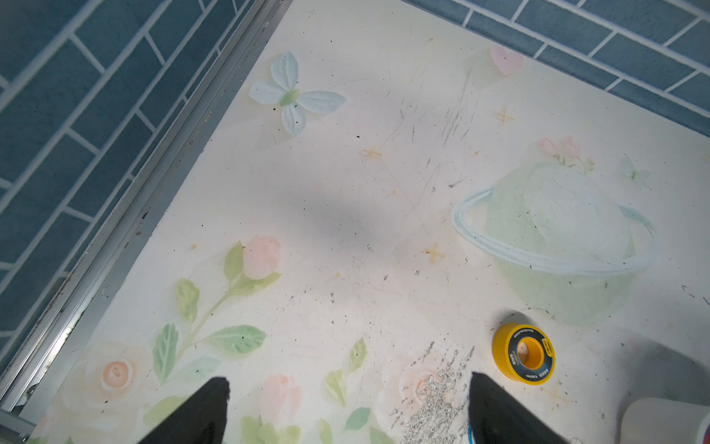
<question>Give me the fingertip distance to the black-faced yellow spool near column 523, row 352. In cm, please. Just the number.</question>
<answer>25.9</answer>
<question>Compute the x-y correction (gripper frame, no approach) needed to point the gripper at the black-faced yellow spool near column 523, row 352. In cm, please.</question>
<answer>right: 18.7, down: 13.2</answer>
